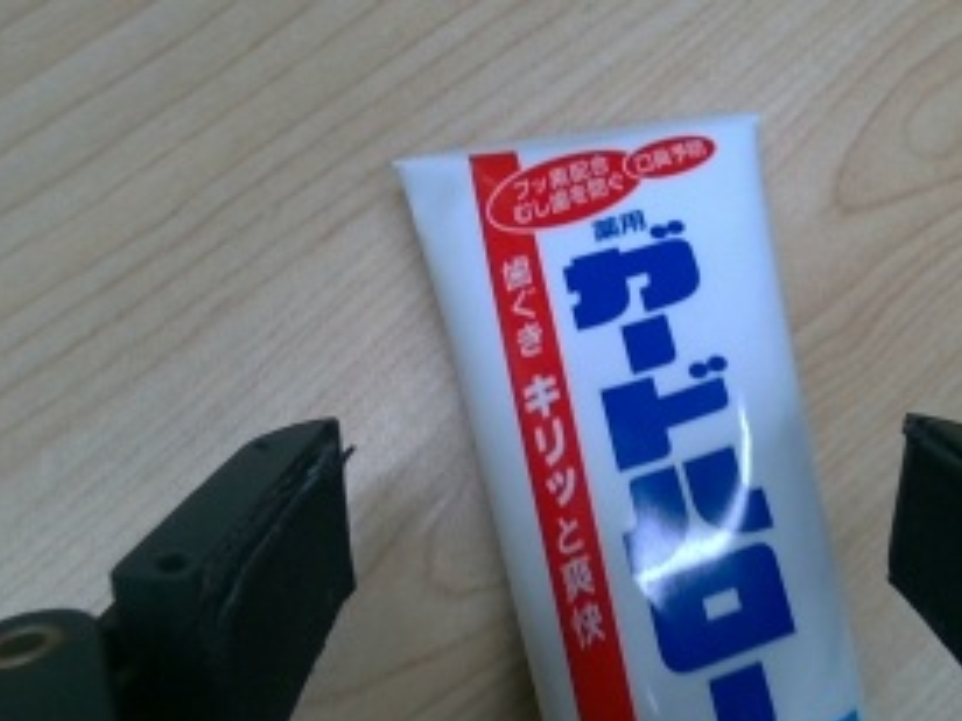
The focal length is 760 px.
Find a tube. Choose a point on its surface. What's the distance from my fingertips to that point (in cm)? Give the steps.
Where the fingertips would meet: pixel (607, 470), depth ~ 11.4 cm
Tube: pixel (596, 232), depth ~ 11.3 cm
Ahead = object depth - fingertip depth = 11.3 - 11.4 = -0.1 cm
Right of the fingertips ~ -0.2 cm
Down from the fingertips ~ -3.5 cm
Straight-line distance = sqrt(ahead**2 + right**2 + down**2) = sqrt((-0.1)**2 + (-0.2)**2 + (-3.5)**2) = 3.5 cm
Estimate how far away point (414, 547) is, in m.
0.12
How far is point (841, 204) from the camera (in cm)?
13.9
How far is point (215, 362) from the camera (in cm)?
12.4
